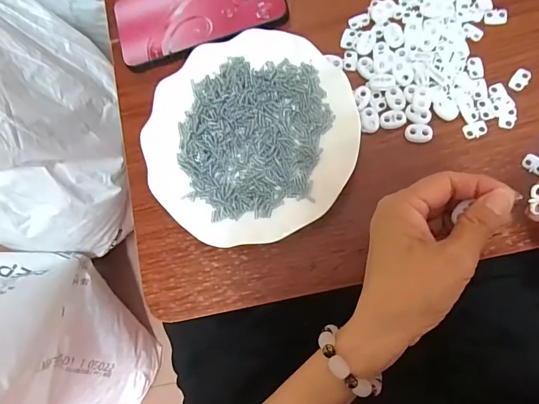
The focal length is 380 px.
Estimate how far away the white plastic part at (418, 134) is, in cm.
33.2
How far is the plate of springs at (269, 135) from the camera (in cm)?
34.0
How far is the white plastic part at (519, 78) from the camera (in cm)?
32.5
